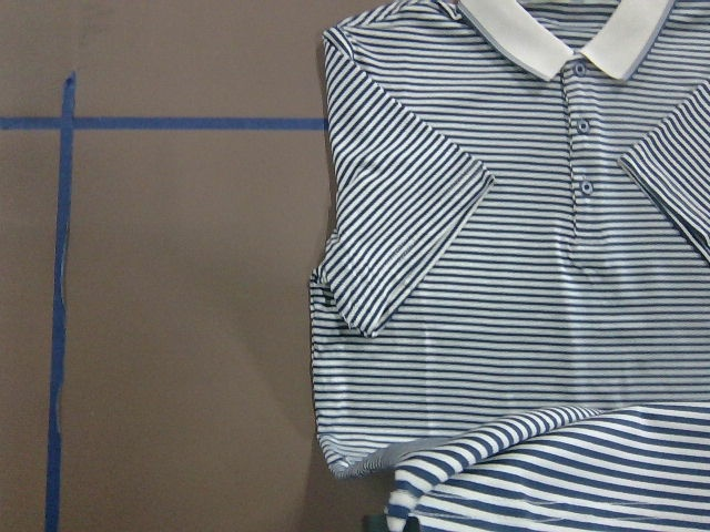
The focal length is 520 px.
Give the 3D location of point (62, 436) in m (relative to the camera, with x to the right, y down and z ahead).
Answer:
(-0.219, 0.125, 0.384)

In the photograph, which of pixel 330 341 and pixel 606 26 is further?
pixel 606 26

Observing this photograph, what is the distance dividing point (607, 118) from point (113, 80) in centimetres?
40.8

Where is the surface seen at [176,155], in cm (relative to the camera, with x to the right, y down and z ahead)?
(-14.2, -9.1, 41.2)

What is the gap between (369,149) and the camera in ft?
1.373

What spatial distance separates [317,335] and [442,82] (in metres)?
0.232

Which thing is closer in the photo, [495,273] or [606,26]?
[495,273]

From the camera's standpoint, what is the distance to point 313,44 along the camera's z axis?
429mm

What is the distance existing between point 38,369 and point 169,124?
0.213 meters

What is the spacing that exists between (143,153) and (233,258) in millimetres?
111

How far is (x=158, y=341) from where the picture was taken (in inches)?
15.57

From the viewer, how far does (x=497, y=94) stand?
0.431m

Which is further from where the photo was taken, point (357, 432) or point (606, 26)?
point (606, 26)

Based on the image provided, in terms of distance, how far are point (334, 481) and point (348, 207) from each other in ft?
0.696

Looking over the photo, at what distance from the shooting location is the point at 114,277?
399mm

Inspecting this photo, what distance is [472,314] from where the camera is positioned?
0.407 meters

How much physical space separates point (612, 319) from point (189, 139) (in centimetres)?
37.0

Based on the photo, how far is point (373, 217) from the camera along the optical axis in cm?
41.1

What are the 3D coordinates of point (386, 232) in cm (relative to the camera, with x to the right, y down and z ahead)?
(2.5, -2.9, 41.1)

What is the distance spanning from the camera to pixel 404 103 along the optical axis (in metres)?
0.426

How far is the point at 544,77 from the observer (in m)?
0.432
